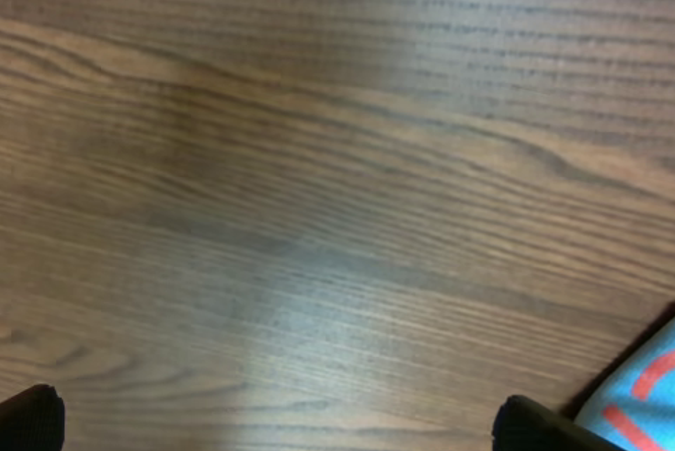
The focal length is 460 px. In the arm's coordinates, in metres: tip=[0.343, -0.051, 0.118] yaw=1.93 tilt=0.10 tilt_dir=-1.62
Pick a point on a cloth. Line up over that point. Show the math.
Cloth: pixel (656, 410)
Where the gripper would land: (306, 214)
Gap right in the picture ≈ 0.164 m
Gap up in the picture ≈ -0.080 m
Picture right, in the arm's axes = (cos(yaw), sin(yaw)) = (cos(1.93), sin(1.93)) = (-0.352, 0.936)
Picture up, in the arm's axes = (-sin(yaw), cos(yaw)) = (-0.936, -0.352)
Move = gap right × picture right + gap up × picture up = 0.164 × (-0.352, 0.936) + (-0.080) × (-0.936, -0.352) = (0.017, 0.182) m
Goal = tip + move = (0.343, -0.051) + (0.017, 0.182) = (0.360, 0.131) m
Distance to move = √(0.017² + 0.182²) = 0.183 m
Lined up before moving (within 0.02 m)? 0.183 ≥ 0.02, so no
